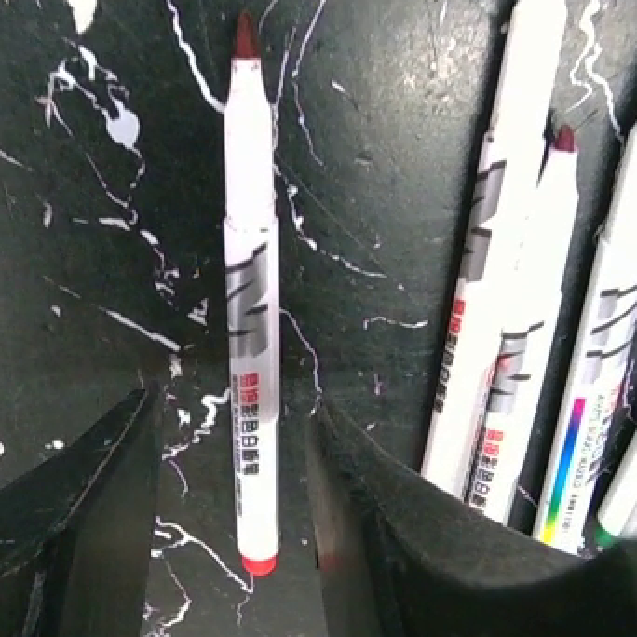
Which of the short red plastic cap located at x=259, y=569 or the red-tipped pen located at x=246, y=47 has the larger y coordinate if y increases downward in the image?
The short red plastic cap.
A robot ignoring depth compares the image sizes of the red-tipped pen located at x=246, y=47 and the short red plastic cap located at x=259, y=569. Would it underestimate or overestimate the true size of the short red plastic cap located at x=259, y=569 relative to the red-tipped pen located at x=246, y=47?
Underestimate.
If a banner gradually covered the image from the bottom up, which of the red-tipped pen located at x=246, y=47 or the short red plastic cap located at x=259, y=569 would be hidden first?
The short red plastic cap.
